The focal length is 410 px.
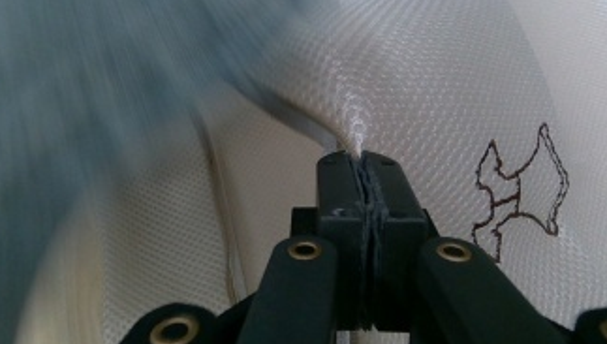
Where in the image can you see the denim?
(57, 70)

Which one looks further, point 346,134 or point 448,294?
point 346,134

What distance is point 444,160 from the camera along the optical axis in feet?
0.479

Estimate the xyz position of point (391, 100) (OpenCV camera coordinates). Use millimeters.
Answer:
(31, -25, 141)

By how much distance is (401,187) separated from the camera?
3.36 inches

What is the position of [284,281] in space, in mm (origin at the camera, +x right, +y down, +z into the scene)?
(-3, 16, 62)

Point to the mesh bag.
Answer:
(440, 70)

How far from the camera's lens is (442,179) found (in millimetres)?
145

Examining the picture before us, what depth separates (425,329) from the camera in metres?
0.069

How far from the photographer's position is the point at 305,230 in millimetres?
83

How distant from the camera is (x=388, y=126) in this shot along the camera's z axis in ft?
0.448

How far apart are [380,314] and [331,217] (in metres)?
0.021

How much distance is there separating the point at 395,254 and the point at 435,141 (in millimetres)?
81

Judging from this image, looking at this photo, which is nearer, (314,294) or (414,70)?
(314,294)

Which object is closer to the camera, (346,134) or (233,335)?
(233,335)

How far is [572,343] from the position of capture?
0.183 feet

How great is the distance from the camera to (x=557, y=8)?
0.665ft
